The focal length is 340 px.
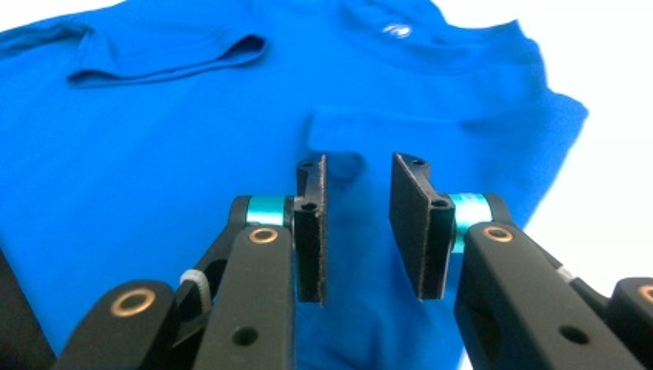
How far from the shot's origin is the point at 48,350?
120 mm

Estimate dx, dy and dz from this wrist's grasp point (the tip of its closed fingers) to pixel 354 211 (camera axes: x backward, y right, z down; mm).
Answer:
(-31, 4, 5)

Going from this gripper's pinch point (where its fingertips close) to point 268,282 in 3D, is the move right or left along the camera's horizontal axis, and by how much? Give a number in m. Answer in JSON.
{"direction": "left", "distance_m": 0.019}

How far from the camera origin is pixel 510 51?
0.590 feet

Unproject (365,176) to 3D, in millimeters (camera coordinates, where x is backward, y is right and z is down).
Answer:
(-152, 18, -4)

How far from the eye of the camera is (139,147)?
167 mm

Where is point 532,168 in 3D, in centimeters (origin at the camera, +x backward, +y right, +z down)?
(-14.2, 8.8, -0.7)

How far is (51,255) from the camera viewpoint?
139 mm

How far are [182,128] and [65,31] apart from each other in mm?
117

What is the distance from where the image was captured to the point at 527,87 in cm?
16.7

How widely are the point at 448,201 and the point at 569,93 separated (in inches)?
6.05

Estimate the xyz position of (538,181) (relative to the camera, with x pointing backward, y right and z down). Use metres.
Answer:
(-0.139, 0.088, -0.001)

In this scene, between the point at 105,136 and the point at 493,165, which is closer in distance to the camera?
the point at 493,165

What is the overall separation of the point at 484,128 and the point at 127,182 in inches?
6.78

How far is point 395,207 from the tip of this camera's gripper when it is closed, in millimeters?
15

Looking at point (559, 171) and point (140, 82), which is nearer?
point (559, 171)

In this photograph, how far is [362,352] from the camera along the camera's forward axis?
115mm

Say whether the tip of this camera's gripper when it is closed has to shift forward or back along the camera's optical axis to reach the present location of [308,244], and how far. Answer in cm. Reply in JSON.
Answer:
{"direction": "back", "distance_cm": 3.0}

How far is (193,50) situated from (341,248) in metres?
0.15

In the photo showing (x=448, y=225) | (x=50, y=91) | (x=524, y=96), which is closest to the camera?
(x=448, y=225)

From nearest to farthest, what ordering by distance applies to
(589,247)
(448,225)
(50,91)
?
(448,225)
(589,247)
(50,91)

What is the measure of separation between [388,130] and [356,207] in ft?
0.15

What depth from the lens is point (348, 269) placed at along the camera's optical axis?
0.13m

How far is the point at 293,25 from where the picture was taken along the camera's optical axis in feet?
0.70

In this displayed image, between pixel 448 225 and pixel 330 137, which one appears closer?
pixel 448 225

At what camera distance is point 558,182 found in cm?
15.3

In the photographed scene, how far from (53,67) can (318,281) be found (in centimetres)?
21.7
